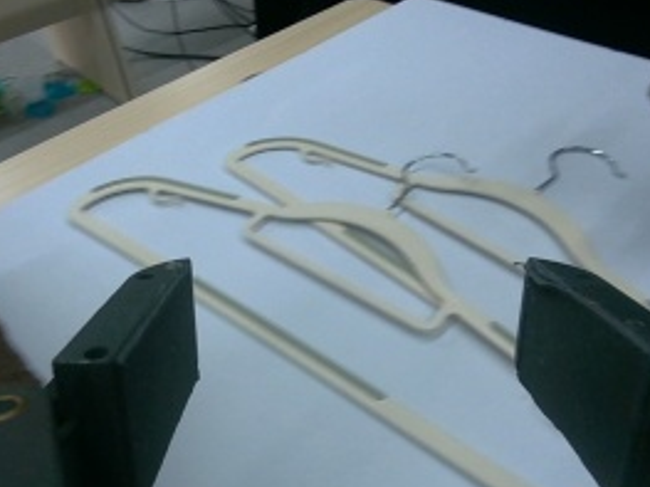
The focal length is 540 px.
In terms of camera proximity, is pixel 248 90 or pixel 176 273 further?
pixel 248 90

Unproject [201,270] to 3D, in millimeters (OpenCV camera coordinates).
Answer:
(-83, 18, 358)

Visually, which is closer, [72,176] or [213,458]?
[213,458]

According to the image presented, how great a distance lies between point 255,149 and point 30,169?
21.2cm

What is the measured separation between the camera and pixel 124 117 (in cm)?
53.4

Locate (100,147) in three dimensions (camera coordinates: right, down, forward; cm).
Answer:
(-21.0, -9.0, 49.8)

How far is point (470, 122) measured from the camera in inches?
18.40

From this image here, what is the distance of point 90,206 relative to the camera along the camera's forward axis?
0.41m

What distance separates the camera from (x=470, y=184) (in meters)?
0.40

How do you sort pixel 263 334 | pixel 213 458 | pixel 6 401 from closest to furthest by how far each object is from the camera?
pixel 6 401, pixel 213 458, pixel 263 334

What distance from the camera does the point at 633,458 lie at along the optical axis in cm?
7.2

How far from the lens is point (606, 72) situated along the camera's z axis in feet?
1.69

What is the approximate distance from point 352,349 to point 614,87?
0.37m

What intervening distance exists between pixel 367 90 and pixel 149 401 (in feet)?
1.55

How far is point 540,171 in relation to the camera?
0.41m

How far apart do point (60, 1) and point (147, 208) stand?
4.407ft

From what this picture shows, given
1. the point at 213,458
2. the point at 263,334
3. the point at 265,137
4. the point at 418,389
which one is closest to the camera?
the point at 213,458

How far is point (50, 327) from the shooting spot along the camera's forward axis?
0.33 m

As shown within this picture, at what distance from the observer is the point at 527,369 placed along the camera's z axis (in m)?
0.10

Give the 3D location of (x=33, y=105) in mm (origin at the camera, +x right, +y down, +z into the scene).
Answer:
(-947, -449, 1729)

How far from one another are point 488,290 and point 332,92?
0.26 meters

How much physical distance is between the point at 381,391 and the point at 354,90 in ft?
1.04

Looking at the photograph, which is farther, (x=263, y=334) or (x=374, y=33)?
(x=374, y=33)
